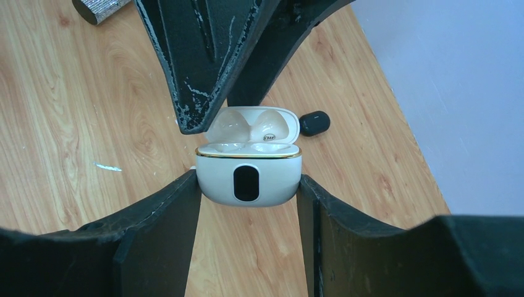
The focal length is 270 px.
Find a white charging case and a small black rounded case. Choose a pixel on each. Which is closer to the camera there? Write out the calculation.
White charging case: pixel (248, 176), depth: about 12.5 cm
Small black rounded case: pixel (314, 123), depth: about 45.4 cm
Comparison: 12.5 < 45.4
Answer: white charging case
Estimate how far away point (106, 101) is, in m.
0.347
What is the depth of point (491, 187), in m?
0.502
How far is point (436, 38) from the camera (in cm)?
51.0
